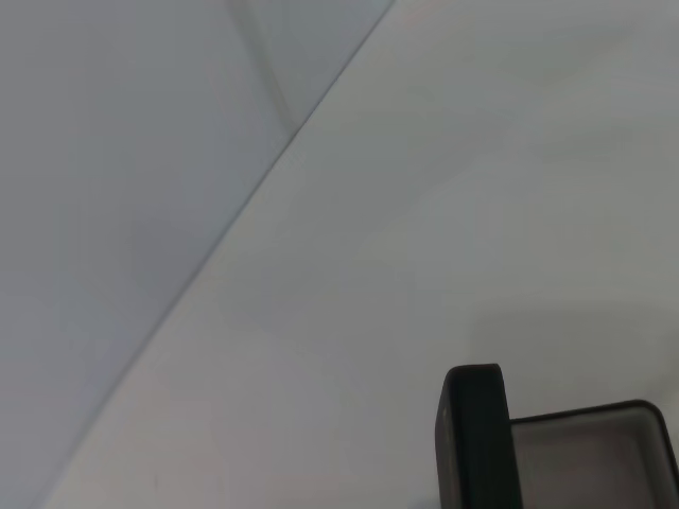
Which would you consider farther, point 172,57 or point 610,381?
point 172,57

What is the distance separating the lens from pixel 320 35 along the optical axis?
49.3 centimetres

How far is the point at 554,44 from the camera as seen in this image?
47.4cm

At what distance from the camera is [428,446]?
322 millimetres

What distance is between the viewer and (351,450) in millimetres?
334

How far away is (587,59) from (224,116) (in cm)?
25.2

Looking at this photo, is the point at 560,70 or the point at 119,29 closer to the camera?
the point at 119,29

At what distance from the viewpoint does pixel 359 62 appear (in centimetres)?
53.2

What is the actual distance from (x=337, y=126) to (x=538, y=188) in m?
0.166

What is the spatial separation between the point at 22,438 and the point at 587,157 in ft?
1.190

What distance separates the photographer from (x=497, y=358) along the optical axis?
337 millimetres

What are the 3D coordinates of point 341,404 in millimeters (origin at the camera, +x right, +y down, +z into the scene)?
(5, 80, 350)

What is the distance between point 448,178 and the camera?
42.2 centimetres

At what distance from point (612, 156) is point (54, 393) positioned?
35.3cm

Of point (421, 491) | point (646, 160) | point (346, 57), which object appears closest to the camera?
point (421, 491)

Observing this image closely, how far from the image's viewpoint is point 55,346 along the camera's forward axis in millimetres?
359

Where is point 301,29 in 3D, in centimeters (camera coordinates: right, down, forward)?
(-2.2, -16.7, 47.4)

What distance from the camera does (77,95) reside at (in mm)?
340

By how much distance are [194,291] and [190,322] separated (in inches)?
0.97

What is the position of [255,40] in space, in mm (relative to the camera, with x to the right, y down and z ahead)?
(-52, -146, 438)

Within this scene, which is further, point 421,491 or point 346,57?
point 346,57

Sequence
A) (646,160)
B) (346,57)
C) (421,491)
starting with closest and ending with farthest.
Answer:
(421,491)
(646,160)
(346,57)

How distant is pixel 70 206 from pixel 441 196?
0.220 meters
